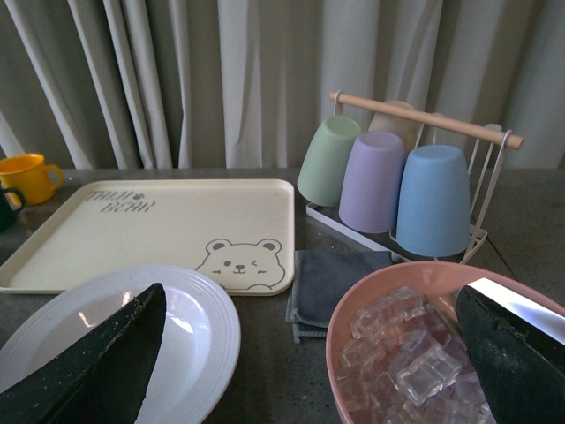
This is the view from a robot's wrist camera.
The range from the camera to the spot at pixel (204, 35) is 56.7 cm.
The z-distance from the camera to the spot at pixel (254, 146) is 66.3 cm.
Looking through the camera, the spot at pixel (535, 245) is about 48.2 cm away.
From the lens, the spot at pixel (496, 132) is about 36.1 cm away.
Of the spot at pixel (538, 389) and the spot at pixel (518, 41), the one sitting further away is the spot at pixel (518, 41).
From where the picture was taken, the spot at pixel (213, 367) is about 30.0 cm away.
